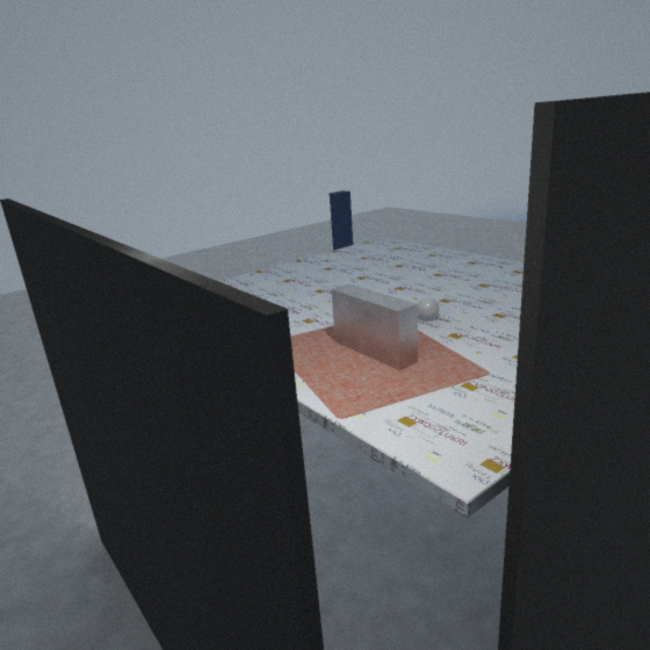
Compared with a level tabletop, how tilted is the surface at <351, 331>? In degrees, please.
~90°
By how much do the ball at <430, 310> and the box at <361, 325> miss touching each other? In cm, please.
~17.3cm
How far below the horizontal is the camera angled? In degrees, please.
~22°
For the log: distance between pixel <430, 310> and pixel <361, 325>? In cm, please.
~24.1cm
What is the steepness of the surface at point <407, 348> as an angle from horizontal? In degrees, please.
~90°
